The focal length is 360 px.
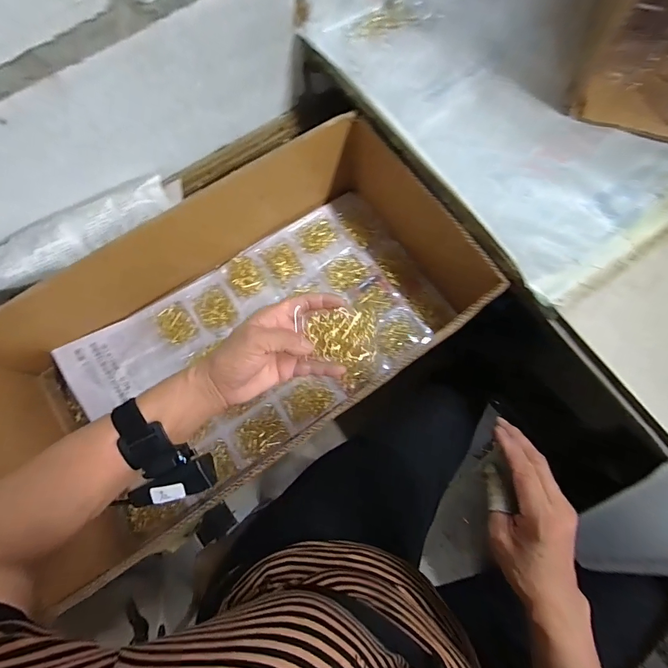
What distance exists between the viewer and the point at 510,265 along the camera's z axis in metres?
0.422

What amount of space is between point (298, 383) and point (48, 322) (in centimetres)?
34.6

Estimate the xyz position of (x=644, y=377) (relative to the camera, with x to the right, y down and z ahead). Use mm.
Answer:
(630, 88, 726)

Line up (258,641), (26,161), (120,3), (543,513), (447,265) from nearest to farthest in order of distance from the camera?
(258,641) → (543,513) → (120,3) → (26,161) → (447,265)

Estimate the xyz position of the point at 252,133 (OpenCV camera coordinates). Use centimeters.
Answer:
(-13.0, -32.1, 57.2)

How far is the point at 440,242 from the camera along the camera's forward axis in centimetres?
59.1

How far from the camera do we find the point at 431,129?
0.462 m

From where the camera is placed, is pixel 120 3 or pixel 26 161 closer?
pixel 120 3

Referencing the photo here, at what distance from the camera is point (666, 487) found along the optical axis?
0.388 m

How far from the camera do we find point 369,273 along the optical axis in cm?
58.4

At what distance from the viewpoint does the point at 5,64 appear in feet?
1.137

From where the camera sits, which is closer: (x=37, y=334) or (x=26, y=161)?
(x=26, y=161)

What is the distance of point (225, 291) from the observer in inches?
22.77

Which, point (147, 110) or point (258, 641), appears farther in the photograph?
point (147, 110)

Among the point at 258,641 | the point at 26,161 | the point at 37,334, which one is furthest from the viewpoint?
the point at 37,334

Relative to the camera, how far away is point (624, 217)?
436 millimetres

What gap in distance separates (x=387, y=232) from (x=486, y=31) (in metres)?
0.306

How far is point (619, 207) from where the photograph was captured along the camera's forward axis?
17.27 inches

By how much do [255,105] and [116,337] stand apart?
41.2cm

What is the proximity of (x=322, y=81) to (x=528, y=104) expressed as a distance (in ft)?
1.033

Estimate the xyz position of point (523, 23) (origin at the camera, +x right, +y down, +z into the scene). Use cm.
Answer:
(27.1, -44.4, 51.1)

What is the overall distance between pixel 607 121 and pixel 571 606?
21.31 inches

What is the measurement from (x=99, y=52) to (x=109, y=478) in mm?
437
